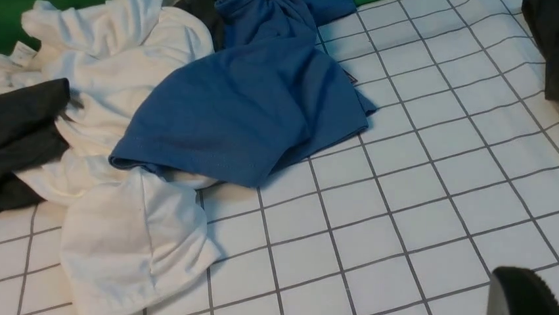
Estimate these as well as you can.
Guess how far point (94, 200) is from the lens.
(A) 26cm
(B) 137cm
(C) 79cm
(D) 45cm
D
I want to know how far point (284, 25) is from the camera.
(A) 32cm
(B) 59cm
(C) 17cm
B
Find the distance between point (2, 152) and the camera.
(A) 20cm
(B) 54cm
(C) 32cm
B
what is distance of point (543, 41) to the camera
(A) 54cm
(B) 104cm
A
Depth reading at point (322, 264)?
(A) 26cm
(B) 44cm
B
